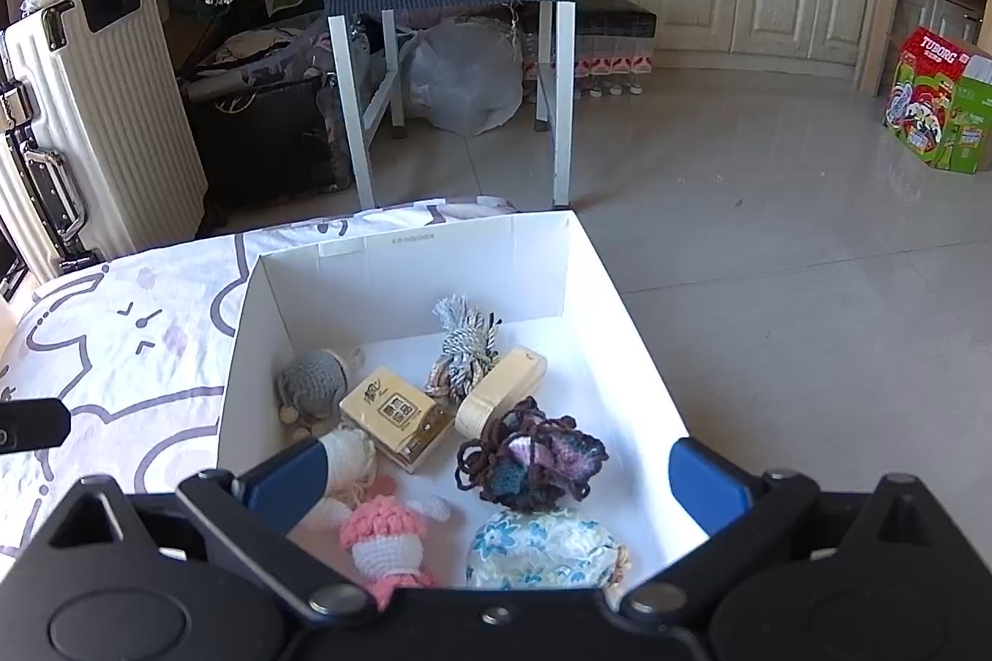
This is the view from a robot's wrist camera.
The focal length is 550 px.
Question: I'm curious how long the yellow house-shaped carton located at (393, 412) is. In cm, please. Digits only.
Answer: 7

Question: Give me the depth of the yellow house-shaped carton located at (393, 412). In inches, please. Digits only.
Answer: 15

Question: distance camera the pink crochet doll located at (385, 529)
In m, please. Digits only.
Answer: 0.31

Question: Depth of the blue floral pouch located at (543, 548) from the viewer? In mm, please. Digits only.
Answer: 318

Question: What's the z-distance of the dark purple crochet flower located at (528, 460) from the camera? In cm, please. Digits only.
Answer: 34

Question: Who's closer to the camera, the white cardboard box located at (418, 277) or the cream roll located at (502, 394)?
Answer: cream roll

